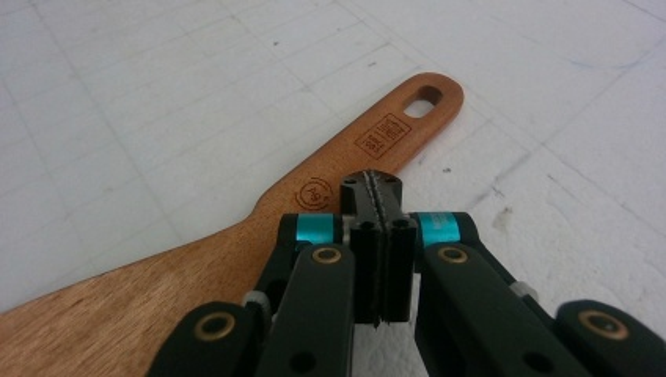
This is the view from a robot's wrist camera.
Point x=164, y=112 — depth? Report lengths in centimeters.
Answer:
13.2 cm
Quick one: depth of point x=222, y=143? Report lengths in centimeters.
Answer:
12.6 cm
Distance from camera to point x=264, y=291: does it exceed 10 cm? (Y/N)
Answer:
N
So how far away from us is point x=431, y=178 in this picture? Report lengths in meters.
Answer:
0.123 m
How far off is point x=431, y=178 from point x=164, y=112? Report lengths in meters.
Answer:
0.104 m
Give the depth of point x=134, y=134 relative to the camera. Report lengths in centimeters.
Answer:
12.6 cm
